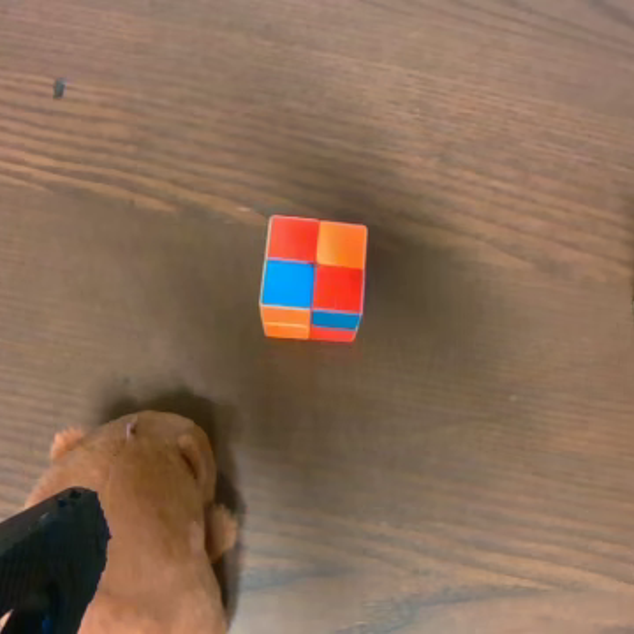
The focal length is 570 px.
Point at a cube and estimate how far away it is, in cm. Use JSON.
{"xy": [314, 273], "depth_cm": 28.1}
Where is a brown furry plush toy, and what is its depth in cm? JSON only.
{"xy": [141, 458], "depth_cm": 22.4}
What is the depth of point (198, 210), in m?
0.340
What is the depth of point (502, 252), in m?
0.356
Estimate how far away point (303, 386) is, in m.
0.313
